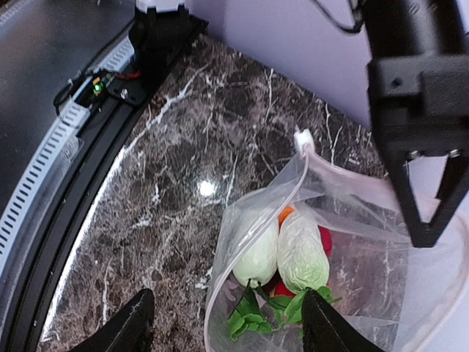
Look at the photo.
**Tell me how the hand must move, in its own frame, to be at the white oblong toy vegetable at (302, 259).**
6.4 cm right / 6.7 cm down / 9.2 cm forward

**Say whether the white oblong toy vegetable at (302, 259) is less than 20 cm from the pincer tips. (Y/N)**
Y

